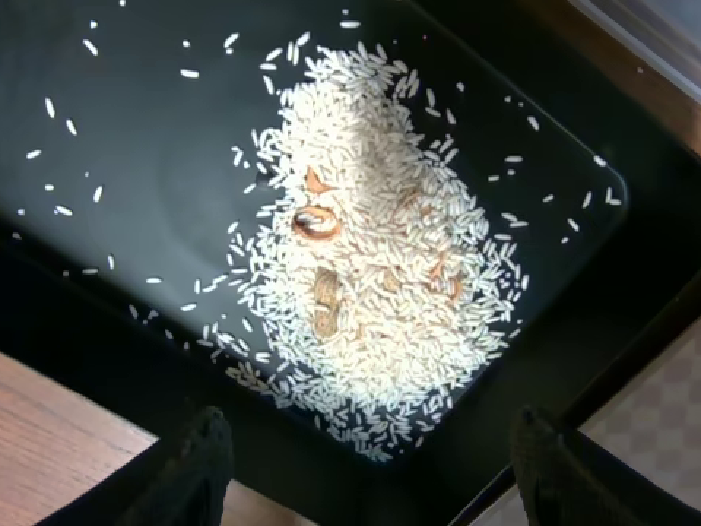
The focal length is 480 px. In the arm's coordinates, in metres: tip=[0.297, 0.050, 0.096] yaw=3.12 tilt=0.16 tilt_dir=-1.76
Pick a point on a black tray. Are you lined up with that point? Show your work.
Black tray: at (8, 59)
Spot straight below the gripper: (359, 275)
Offset right in the image: about -0.127 m
Offset up in the image: about 0.080 m
Image right, in the arm's axes = (cos(yaw), sin(yaw)) = (cos(3.12), sin(3.12)) = (-1.000, 0.022)
Image up, in the arm's axes = (-sin(yaw), cos(yaw)) = (-0.022, -1.000)
Move = offset right * image right + offset up * image up = -0.127 * (-1.000, 0.022) + 0.080 * (-0.022, -1.000) = (0.125, -0.083) m
Target = tip + move = (0.297, 0.050) + (0.125, -0.083) = (0.422, -0.033) m
Distance to move = sqrt(0.125^2 + (-0.083)^2) = 0.150 m
Lined up (within 0.02 m)? 0.150 >= 0.02, so no
